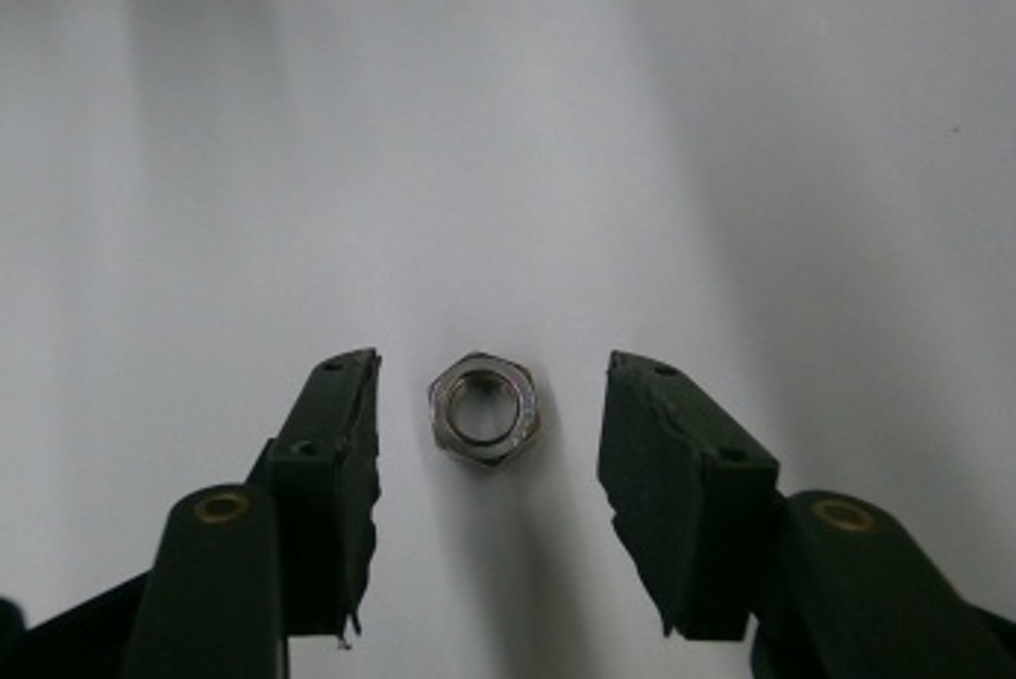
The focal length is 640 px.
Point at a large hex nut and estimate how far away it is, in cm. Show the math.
Pixel: (483, 368)
Opposite edges: (484, 354), (484, 465)
Apparent size = 465 − 354 = 111 px
True size ≈ 2.3 cm
Distance = focal length × true size ÷ apparent size = 640 × 2.3 ÷ 111 = 13.3 cm
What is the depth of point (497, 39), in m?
0.166
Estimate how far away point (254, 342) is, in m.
0.150
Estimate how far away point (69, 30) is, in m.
0.183
